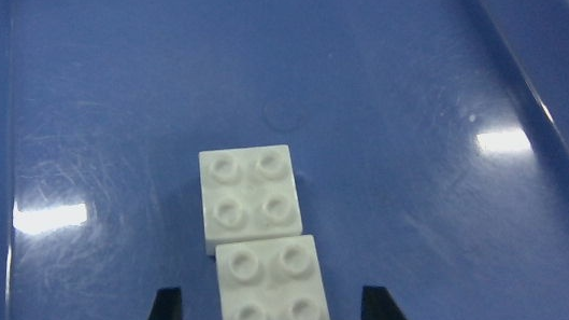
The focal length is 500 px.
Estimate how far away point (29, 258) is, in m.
0.177
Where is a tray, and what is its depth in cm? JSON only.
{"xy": [121, 26], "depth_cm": 22.9}
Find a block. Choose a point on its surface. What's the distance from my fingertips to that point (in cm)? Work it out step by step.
Where the fingertips would meet: pixel (271, 314), depth ≈ 16.0 cm
Block: pixel (273, 306), depth ≈ 15.3 cm
Forward = object depth - fingertip depth = 15.3 - 16.0 = -0.7 cm
Right of the fingertips ≈ 0.0 cm
Down from the fingertips ≈ -0.5 cm
Distance = √(forward² + right² + down²) = √((-0.7)² + 0.0² + (-0.5)²) = 0.9 cm
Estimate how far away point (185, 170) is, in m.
0.195
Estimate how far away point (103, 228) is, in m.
0.183
